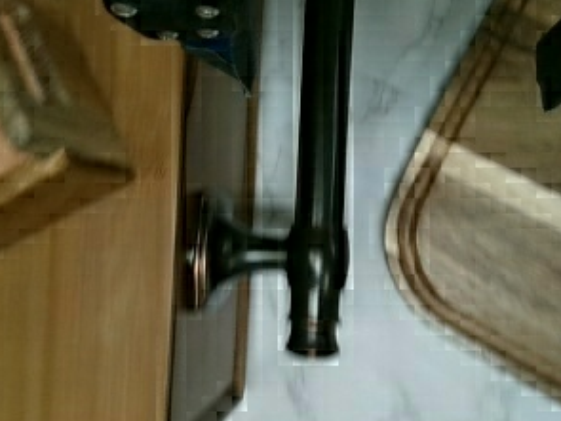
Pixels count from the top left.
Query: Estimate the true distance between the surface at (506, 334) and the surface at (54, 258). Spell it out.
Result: Two hundred nineteen millimetres
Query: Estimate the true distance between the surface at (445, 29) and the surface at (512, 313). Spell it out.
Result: One hundred fifty-five millimetres
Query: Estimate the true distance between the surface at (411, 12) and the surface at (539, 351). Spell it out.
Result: One hundred ninety-one millimetres
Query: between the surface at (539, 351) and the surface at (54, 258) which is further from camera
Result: The surface at (539, 351)
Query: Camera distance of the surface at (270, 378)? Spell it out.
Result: Three hundred thirty-six millimetres
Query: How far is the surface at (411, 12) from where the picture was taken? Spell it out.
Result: Three hundred twenty-four millimetres
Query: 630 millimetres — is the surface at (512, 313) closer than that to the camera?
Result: Yes
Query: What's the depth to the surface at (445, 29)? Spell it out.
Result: Three hundred twenty-one millimetres
